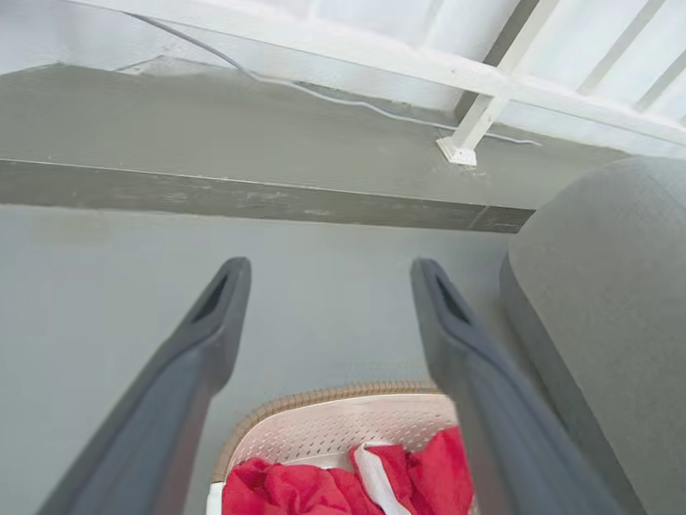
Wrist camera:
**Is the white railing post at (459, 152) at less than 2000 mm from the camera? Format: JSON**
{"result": true}

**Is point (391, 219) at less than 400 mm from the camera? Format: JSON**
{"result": false}

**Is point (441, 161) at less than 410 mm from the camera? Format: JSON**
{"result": false}

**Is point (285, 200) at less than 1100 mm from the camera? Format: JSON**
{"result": true}

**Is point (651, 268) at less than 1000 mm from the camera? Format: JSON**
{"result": true}

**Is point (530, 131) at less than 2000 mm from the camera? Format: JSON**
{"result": true}

